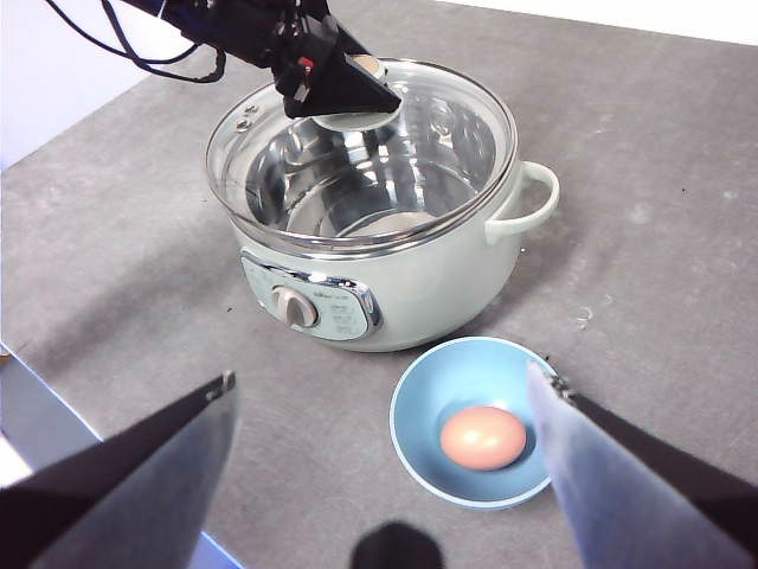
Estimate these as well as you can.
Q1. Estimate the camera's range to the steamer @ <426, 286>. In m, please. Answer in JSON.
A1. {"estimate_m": 0.378}

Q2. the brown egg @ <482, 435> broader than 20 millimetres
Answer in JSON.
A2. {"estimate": true}

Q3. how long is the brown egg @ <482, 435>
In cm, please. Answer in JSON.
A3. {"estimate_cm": 5.9}

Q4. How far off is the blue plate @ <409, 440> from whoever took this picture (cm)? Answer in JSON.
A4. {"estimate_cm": 36.9}

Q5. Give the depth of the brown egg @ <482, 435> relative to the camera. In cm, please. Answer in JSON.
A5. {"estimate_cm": 36.4}

